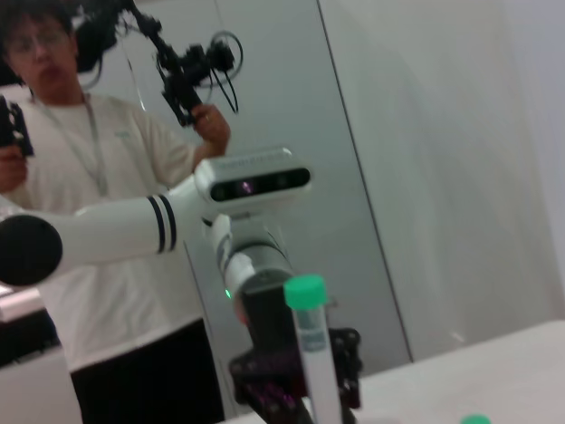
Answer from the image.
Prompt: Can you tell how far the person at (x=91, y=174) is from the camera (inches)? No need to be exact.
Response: 50 in

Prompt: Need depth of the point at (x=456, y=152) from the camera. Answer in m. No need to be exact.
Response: 1.23 m

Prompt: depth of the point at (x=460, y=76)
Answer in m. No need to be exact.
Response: 1.15 m

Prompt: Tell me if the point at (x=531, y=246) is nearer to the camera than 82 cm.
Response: No

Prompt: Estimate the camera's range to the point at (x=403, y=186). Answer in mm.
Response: 1512 mm

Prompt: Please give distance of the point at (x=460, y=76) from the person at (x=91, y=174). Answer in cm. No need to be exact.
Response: 84 cm

